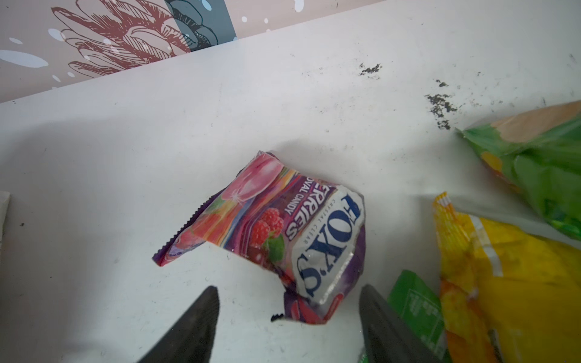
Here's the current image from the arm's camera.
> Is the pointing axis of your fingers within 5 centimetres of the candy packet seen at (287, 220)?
yes
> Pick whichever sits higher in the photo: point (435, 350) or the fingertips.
the fingertips
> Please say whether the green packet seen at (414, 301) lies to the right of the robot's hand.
yes
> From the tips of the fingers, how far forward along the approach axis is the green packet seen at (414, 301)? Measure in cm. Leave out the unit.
2.2
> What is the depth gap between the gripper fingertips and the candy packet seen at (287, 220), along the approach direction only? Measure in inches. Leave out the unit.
1.1
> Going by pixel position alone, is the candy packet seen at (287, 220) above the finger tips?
yes
